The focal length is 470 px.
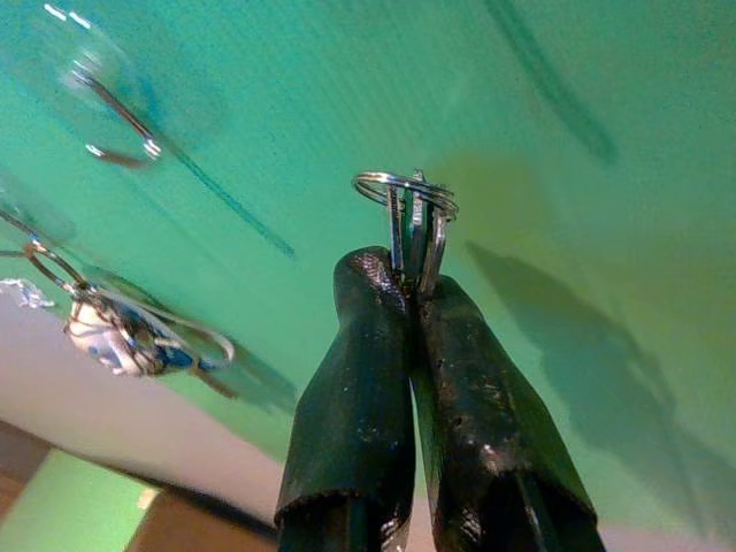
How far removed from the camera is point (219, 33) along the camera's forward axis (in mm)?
105

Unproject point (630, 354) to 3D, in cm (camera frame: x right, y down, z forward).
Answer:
(8.5, 2.8, 14.6)

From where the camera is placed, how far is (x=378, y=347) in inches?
2.75

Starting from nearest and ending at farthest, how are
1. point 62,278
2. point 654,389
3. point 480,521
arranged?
point 480,521 → point 654,389 → point 62,278

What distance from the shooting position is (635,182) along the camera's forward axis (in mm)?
102

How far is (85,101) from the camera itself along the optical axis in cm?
13.2

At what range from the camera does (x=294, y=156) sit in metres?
0.125

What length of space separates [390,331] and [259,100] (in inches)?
2.88

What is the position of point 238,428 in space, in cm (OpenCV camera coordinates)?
(-9.7, 12.1, 34.6)

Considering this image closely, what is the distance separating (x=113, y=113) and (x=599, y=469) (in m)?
0.249

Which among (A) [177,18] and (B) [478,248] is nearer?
(A) [177,18]

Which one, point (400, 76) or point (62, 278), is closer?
point (400, 76)

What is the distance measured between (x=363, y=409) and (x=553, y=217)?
78 mm

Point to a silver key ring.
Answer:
[405, 207]

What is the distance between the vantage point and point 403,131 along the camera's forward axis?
0.109 meters

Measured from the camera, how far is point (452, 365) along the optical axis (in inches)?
2.71

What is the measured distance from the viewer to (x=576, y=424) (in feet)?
0.625

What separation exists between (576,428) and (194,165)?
0.593 ft
